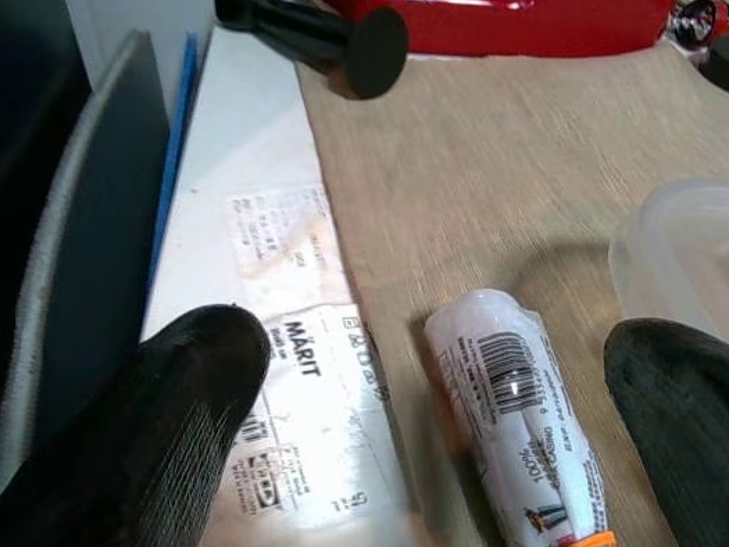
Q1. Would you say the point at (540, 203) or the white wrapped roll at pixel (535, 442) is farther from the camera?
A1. The point at (540, 203)

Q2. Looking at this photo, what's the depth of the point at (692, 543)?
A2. 74 millimetres

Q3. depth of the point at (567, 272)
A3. 238 millimetres

